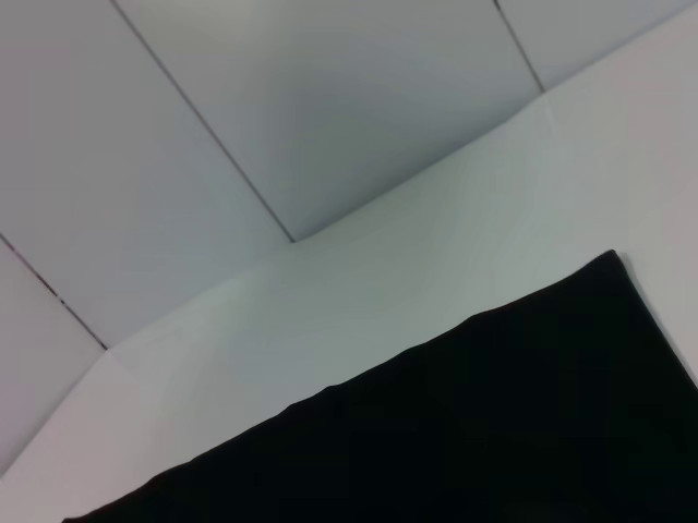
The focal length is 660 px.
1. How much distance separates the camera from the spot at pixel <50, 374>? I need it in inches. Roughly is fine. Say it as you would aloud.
Thirty-nine inches
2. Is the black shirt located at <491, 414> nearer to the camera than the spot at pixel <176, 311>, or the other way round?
The black shirt located at <491, 414>
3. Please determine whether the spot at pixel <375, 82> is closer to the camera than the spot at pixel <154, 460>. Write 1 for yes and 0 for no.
0
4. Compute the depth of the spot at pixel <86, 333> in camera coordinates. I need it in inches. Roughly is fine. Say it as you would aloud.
Forty-two inches
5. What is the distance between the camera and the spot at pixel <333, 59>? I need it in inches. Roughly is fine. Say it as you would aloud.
Thirty-two inches
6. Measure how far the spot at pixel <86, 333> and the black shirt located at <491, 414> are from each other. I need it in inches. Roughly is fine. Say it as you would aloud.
Thirty-four inches
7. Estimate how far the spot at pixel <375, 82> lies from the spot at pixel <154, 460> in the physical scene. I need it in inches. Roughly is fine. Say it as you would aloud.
Twenty inches
